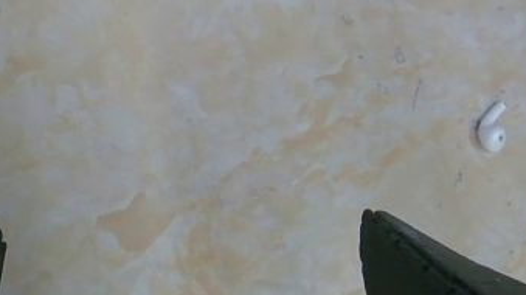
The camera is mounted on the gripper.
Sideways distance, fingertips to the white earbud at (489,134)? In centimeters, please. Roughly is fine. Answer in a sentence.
The TCP must translate sideways to align with the white earbud at (489,134), by 18 cm to the right.
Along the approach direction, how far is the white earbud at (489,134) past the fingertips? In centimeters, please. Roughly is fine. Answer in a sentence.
The axial distance from the jaws to the white earbud at (489,134) is 16 cm.
